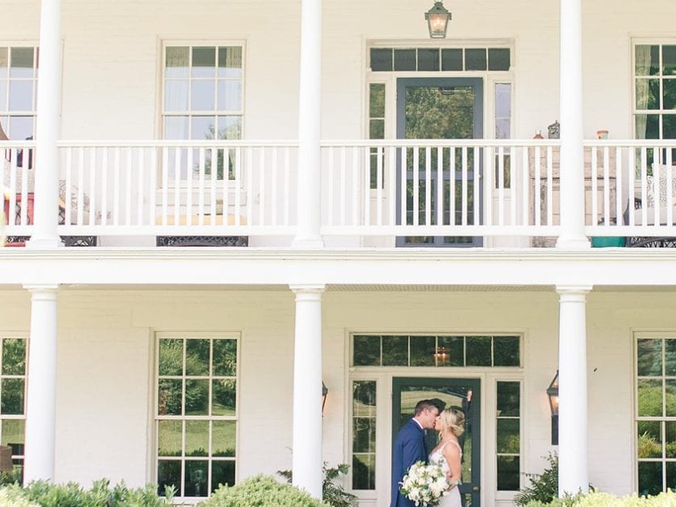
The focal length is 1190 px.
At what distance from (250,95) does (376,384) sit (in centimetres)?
350

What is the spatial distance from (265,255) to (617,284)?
10.3 feet

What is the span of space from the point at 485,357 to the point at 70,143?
16.3ft

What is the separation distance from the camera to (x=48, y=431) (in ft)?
35.9

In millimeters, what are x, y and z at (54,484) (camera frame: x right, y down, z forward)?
(-2626, 2142, 11212)

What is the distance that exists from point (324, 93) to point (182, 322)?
2.98 metres

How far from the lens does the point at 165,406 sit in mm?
13298

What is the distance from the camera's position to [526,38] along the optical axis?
13061 mm

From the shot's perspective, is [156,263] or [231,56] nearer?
[156,263]

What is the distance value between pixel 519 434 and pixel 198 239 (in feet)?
13.2

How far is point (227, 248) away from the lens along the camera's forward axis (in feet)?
35.1

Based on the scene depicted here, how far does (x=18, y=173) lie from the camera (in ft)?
40.2

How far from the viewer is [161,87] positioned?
13.5 meters

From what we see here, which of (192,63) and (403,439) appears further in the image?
(192,63)

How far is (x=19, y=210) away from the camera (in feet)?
38.6

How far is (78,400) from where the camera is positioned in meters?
13.2

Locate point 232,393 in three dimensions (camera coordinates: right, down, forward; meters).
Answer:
(-1.16, 1.55, 13.23)

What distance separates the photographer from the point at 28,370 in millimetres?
12357

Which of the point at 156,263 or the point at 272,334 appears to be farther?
the point at 272,334

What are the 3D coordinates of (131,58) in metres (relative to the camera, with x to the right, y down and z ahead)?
(-2.31, -2.19, 13.49)

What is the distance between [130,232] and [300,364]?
1915 mm
